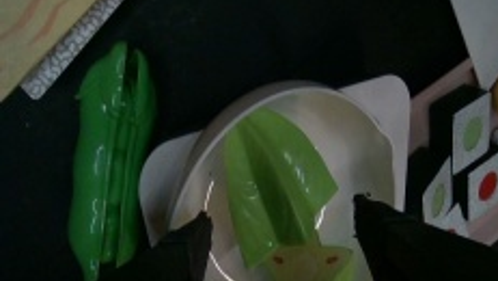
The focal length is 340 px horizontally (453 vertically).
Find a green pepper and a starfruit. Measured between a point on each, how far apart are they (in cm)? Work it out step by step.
Green pepper: pixel (108, 152), depth ≈ 15.0 cm
Starfruit: pixel (279, 212), depth ≈ 13.9 cm
Gap in the image plane ≈ 7.8 cm
Depth gap = 15.0 - 13.9 = 1.1 cm
Total distance = √(gap in the image plane² + depth gap²) = √(7.8² + 1.1²) = 7.9 cm
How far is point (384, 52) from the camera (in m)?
0.213
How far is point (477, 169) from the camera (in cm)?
24.9
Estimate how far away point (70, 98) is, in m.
0.159
